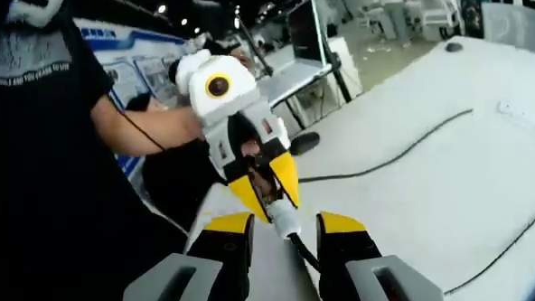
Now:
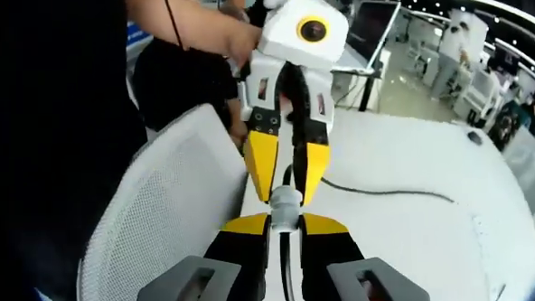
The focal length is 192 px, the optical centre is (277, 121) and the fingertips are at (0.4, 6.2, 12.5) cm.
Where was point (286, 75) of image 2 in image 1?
[235, 126]
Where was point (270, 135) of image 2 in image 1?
[241, 177]
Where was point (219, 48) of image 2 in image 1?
[186, 137]
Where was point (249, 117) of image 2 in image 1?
[225, 176]
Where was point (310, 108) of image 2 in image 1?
[260, 136]
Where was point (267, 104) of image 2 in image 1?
[229, 158]
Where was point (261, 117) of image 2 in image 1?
[230, 170]
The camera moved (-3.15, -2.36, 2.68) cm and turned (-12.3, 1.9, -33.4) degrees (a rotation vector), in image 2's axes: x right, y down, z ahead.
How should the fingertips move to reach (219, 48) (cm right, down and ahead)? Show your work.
Match in image 1: (186, 137)
Lens distortion: too large to triangulate
Depth ≈ 25.0 cm
Right of the camera ≈ -8.4 cm
Down from the camera ≈ -10.5 cm
Offset = (right, down, depth) − fingertips = (-8.4, -10.5, 25.0) − (0.4, 6.2, 12.5) = (-8.8, -16.7, 12.5) cm
Between the fingers? no
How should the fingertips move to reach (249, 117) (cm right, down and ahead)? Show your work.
Match in image 1: (225, 176)
Lens distortion: too large to triangulate
Depth ≈ 14.7 cm
Right of the camera = (x − centre x) × depth / focal length = (249 − 277) × 14.7 / 192 = -2.1 cm
Down from the camera = (y − centre y) × depth / focal length = (117 − 121) × 14.7 / 192 = -0.3 cm
Offset = (right, down, depth) − fingertips = (-2.1, -0.3, 14.7) − (0.4, 6.2, 12.5) = (-2.5, -6.5, 2.2) cm
Between the fingers? no
